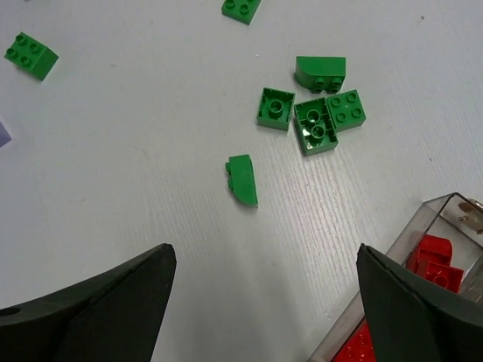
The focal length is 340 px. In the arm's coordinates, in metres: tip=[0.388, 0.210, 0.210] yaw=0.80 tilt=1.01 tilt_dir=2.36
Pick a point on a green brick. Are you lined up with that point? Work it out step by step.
Green brick: pixel (28, 52)
Where the gripper would land, going straight down: (270, 254)
Offset right in the picture ~ -0.243 m
Offset up in the picture ~ 0.199 m
Picture right, in the arm's axes = (cos(yaw), sin(yaw)) = (cos(0.80), sin(0.80)) = (0.697, 0.717)
Picture up, in the arm's axes = (-sin(yaw), cos(yaw)) = (-0.717, 0.697)
Move = offset right * picture right + offset up * picture up = -0.243 * (0.697, 0.717) + 0.199 * (-0.717, 0.697) = (-0.312, -0.036) m
Target = tip + move = (0.388, 0.210) + (-0.312, -0.036) = (0.076, 0.174) m
Length of the move = sqrt((-0.312)**2 + (-0.036)**2) = 0.314 m
Lined up (within 0.02 m)? 0.314 >= 0.02, so no
